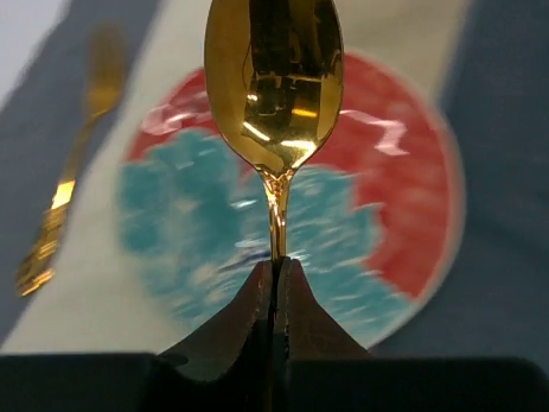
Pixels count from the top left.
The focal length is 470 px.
(1) Which sits further from the lens, the spoon located at (273, 49) or the point at (420, 347)?
Solution: The point at (420, 347).
(2) what is distance between the spoon located at (273, 49) and the point at (20, 132)
In cm, please.
Solution: 29.7 cm.
(3) Camera distance of the point at (371, 190)? In cm, please.
Solution: 29.9 cm.
(4) Estimate depth: the point at (325, 170). In cm, please.
Solution: 31.0 cm.
(5) farther from camera: the point at (289, 86) than the point at (445, 278)? Return a boolean.
Solution: False
(6) For this image, is the camera closer to the point at (344, 195) or not, when compared with the point at (20, 132)? Return a boolean.
Solution: True
(7) How far are the point at (371, 190) and the point at (325, 170) from each other? In cm, please.
Solution: 3.3 cm.
